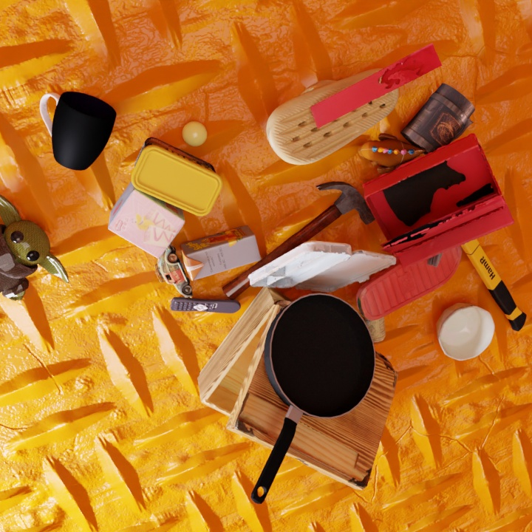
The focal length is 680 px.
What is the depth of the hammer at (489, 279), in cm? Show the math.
Opposite edges: (467, 241), (522, 327)
Actual size across the line of sight ≈ 19.8 cm
Apparent size = √((522 − 467)² + (327 − 241)²) = 102 px
Depth = focal length × actual size ÷ apparent size = 680 × 19.8 ÷ 102 = 132.0 cm
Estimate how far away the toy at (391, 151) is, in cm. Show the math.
Opposite edges: (358, 151), (425, 153)
Actual size across the line of sight ≈ 11.3 cm
Apparent size = √((425 − 358)² + (153 − 151)²) = 67 px
Depth = focal length × actual size ÷ apparent size = 680 × 11.3 ÷ 67 = 114.7 cm
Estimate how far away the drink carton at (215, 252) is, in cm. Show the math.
Opposite edges: (182, 262), (256, 242)
Actual size across the line of sight ≈ 13.1 cm
Apparent size = √((256 − 182)² + (262 − 242)²) = 77 px
Depth = focal length × actual size ÷ apparent size = 680 × 13.1 ÷ 77 = 115.7 cm
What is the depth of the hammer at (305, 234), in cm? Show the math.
Opposite edges: (222, 287), (368, 206)
Actual size across the line of sight ≈ 29.9 cm
Apparent size = √((368 − 222)² + (287 − 206)²) = 167 px
Depth = focal length × actual size ÷ apparent size = 680 × 29.9 ÷ 167 = 121.7 cm
